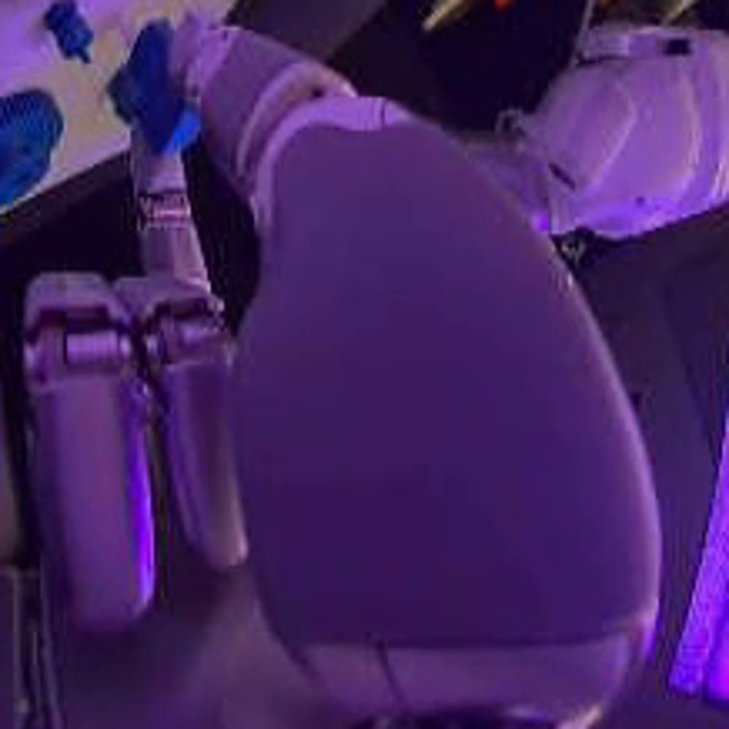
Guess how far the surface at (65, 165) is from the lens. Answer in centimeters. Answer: 23.4 centimeters from the camera.
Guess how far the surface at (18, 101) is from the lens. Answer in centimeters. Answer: That's 13.2 centimeters.
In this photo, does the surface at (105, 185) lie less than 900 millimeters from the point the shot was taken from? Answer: Yes.
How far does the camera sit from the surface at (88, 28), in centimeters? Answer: The camera is 12.0 centimeters from the surface at (88, 28).
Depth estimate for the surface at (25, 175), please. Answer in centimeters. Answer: Somewhere near 15.6 centimeters.
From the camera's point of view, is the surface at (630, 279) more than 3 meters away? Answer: No.
